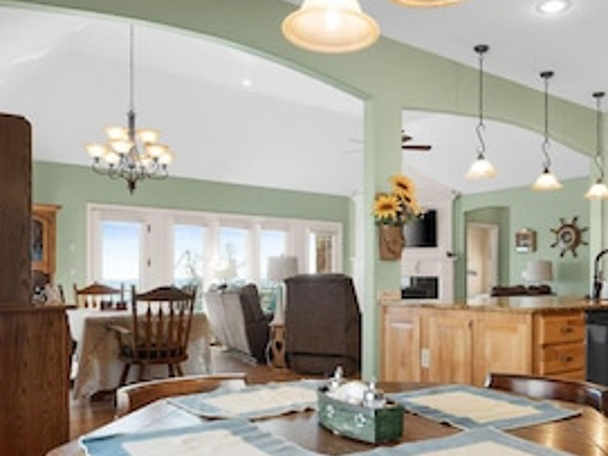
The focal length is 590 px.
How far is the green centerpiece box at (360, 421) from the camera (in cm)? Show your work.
Endpoints: (316, 415), (404, 424)
Physical size ≈ 18.7 cm
Size in pixels = √((404 − 316)² + (424 − 415)²) = 88 px
Depth = focal length × physical size / size in pixels = 590 × 18.7 / 88 = 125.4 cm
